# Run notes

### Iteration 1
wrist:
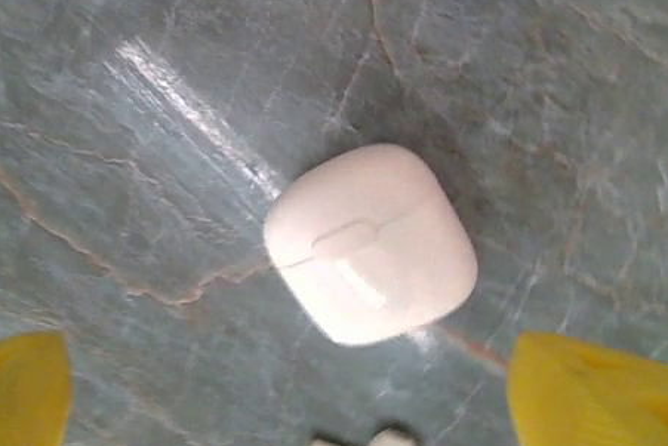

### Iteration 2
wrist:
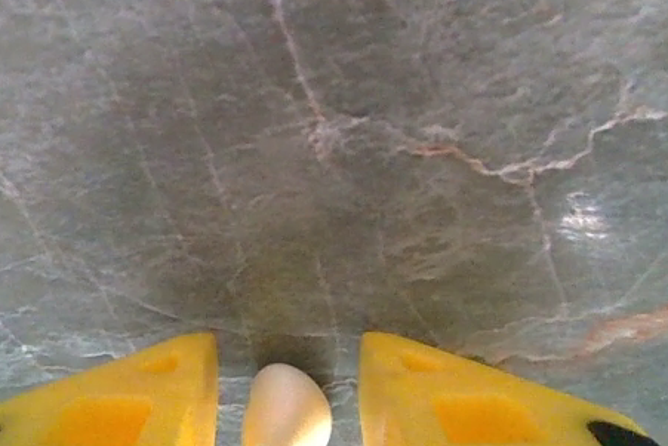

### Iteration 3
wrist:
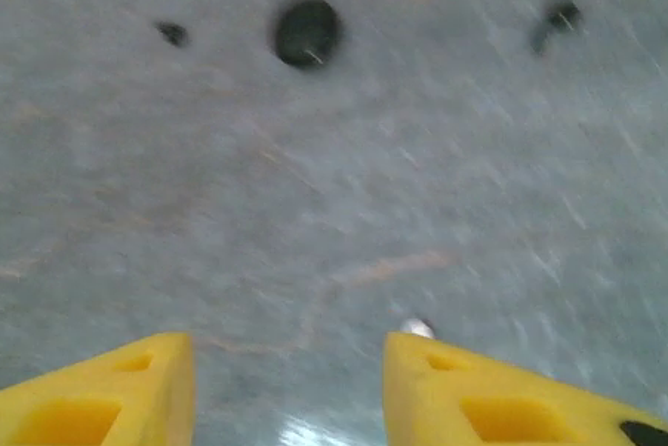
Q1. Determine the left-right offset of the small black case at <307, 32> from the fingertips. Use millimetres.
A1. right: 13

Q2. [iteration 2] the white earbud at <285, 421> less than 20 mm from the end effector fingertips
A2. Yes.

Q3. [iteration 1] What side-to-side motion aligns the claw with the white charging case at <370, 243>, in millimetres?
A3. right: 18

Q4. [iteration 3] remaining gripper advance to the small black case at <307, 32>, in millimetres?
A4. 305

